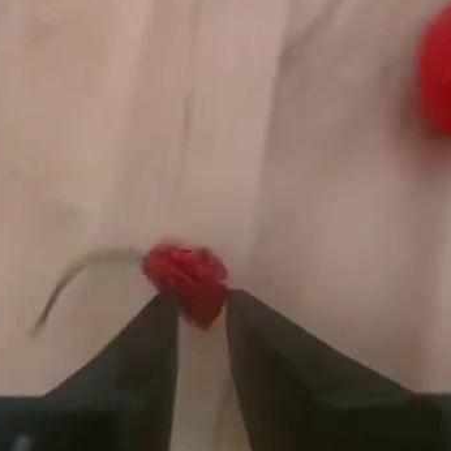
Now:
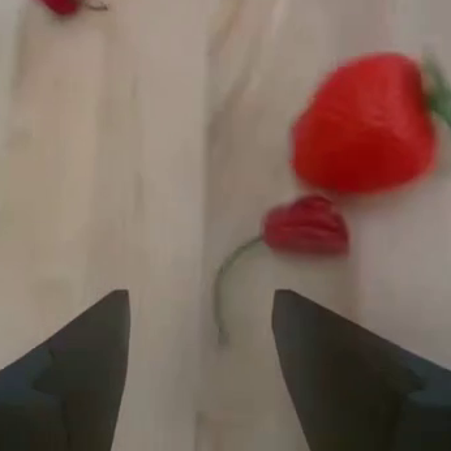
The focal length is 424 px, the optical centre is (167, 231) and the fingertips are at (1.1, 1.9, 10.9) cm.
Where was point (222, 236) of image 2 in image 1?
[286, 185]
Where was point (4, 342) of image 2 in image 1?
out of view
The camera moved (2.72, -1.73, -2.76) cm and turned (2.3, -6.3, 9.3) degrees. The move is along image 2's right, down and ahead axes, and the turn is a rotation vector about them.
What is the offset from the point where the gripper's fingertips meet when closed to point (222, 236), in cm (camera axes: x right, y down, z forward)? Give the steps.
Same point in image 1: (286, 185)
Lens distortion: small
Corrected for the turn = (286, 185) rotated by (-2.3, 6.3, -9.3) degrees = (329, 178)
Shift in x = 329 − 222 = 107 px
Pixels from centre = 329 − 167 = 162 px
Depth = (focal length × move right − pixels from centre × move ahead) ÷ shift = (424 × 2.72 − 162 × (-2.76)) ÷ 107 = (1153.28 − (-447.12)) ÷ 107 = 1600.4 ÷ 107 = 15.0 cm
Right of the camera = (x − centre x) × depth ÷ focal length = (222 − 167) × 15.0 ÷ 424 = 1.9 cm
Down from the camera = (y − centre y) × depth ÷ focal length = (236 − 231) × 15.0 ÷ 424 = 0.2 cm
From the fingertips = (right, down, depth) − fingertips = (1.9, 0.2, 15.0) − (1.1, 1.9, 10.9) = (0.8, -1.7, 4.1) cm
Between the fingers? no
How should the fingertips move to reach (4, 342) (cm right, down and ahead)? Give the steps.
Same point in image 1: out of view, so can't triangulate
Depth ≈ 17.5 cm
Right of the camera = (x − centre x) × depth ÷ focal length = (4 − 167) × 17.5 ÷ 424 = -6.7 cm
Down from the camera = (y − centre y) × depth ÷ focal length = (342 − 231) × 17.5 ÷ 424 = 4.6 cm
From the fingertips = (right, down, depth) − fingertips = (-6.7, 4.6, 17.5) − (1.1, 1.9, 10.9) = (-7.8, 2.7, 6.6) cm
Between the fingers? no
